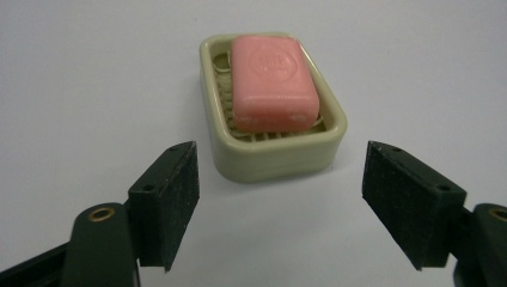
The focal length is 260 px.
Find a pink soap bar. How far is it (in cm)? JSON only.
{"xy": [275, 98], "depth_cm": 15.4}
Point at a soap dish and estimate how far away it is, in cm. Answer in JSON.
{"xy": [254, 157], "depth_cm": 15.0}
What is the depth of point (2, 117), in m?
0.190
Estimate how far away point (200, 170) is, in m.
0.176
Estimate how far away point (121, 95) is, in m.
0.212
